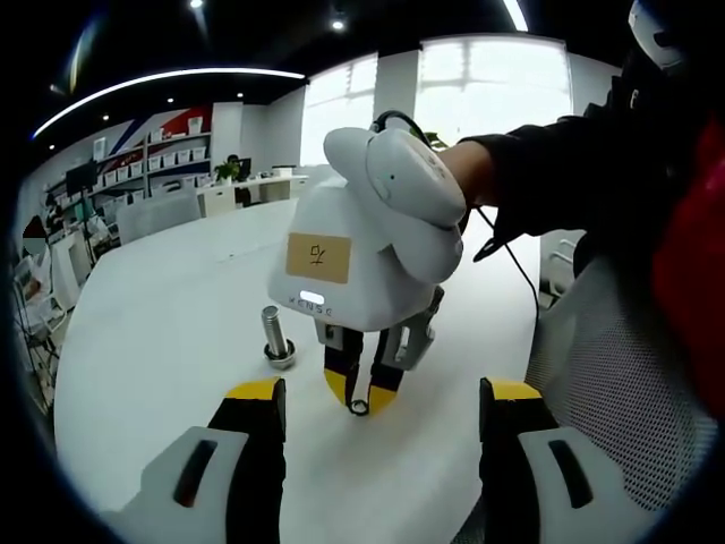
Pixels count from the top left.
### Along the viewing direction, how far away is the point at x=424, y=324, in centimeters?
14.5

### Estimate how far from the lens the point at x=399, y=406 is. Measure in centimeters.
20.2

### What is the distance between the camera and the small metal washer seen at x=359, y=406, in centimeters?
19.8

### For the log: distance between the point at x=477, y=461 and the small metal washer seen at x=359, y=406, in centimeters?
12.0

